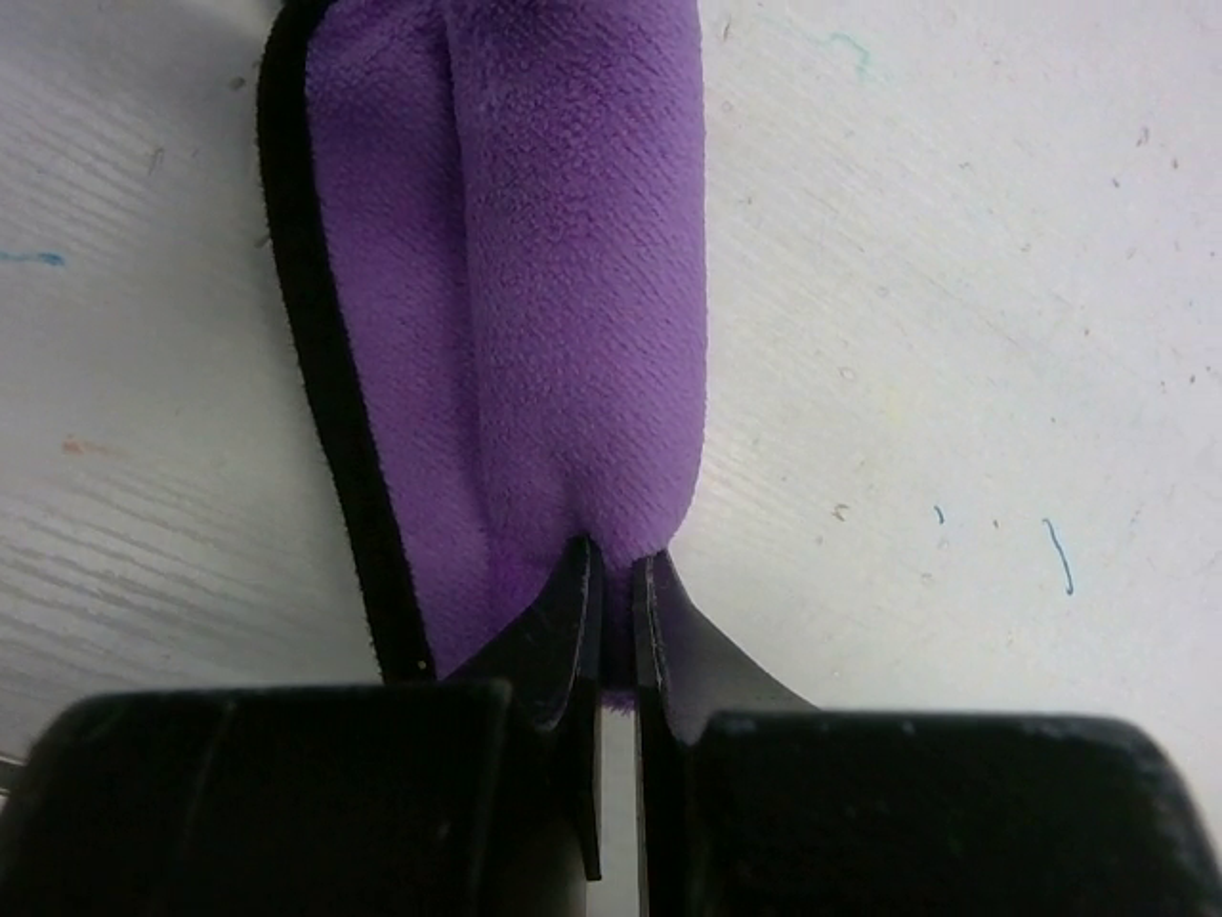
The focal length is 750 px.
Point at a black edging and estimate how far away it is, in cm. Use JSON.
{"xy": [287, 153], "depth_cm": 15.0}
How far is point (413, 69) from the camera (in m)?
0.146
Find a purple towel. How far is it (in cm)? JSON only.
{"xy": [506, 144], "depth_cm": 13.7}
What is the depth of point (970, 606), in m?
0.205
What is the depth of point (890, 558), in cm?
19.7
